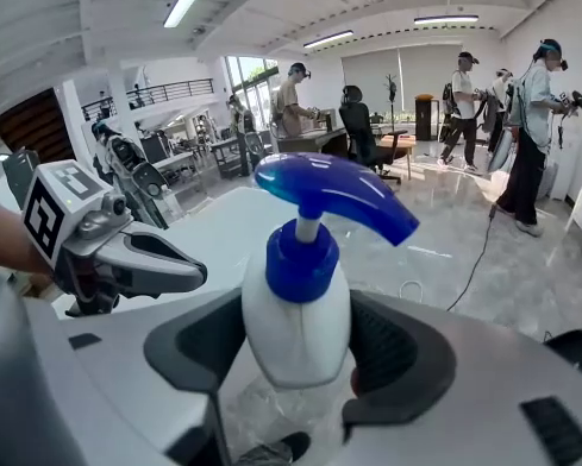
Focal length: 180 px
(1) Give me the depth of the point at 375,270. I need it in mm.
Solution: It's about 1147 millimetres away.
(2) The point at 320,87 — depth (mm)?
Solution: Looks like 4610 millimetres.
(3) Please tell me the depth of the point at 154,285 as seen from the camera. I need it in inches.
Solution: The depth is 6.4 inches.
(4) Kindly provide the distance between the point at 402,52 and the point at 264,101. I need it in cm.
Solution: 536.1 centimetres
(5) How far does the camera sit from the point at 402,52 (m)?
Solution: I'd say 2.784 metres.
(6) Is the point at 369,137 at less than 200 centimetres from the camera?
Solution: yes
